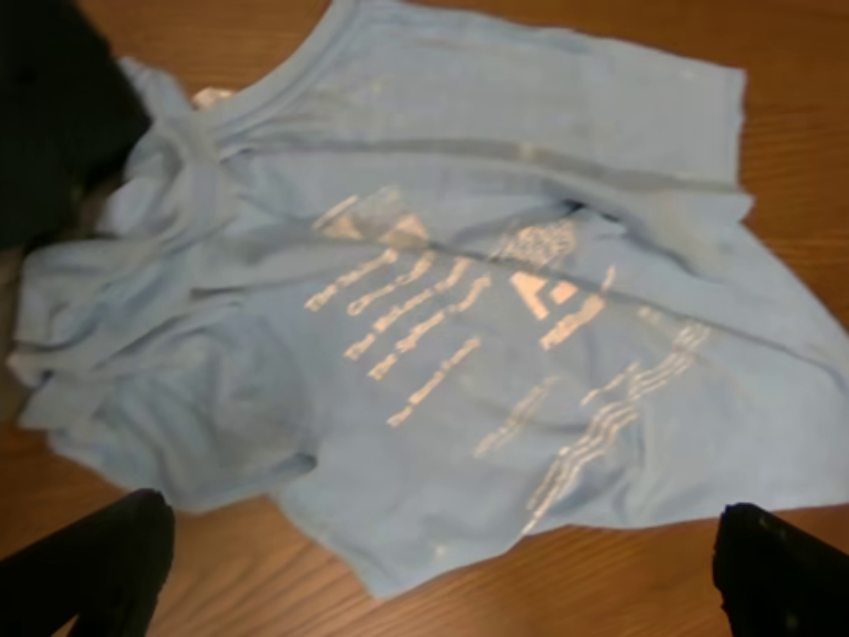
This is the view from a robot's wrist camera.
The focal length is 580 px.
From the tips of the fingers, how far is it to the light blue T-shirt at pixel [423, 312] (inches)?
approximately 11.7 inches
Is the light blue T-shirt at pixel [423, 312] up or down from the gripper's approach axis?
down
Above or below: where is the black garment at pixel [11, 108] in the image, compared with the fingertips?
above
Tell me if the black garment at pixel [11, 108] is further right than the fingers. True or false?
false
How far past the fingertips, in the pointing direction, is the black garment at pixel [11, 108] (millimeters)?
approximately 135 millimeters
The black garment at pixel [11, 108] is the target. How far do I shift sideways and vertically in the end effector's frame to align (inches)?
left by 5.9 inches, then up by 2.0 inches
